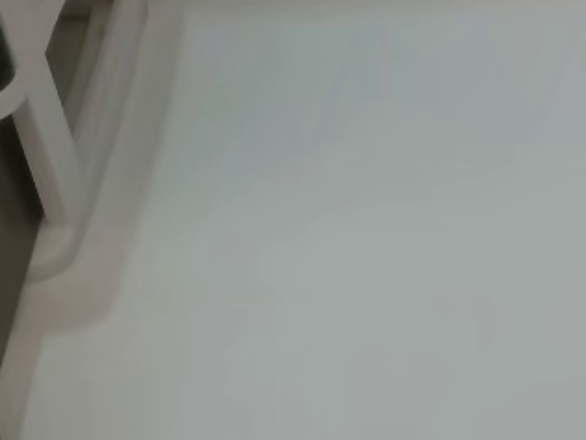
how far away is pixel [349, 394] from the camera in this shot around 0.434m
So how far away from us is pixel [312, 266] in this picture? around 0.484m
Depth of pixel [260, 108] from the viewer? around 0.561m
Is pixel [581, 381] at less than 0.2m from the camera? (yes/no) no
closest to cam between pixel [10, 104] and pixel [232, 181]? pixel [10, 104]
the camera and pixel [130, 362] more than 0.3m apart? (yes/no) yes
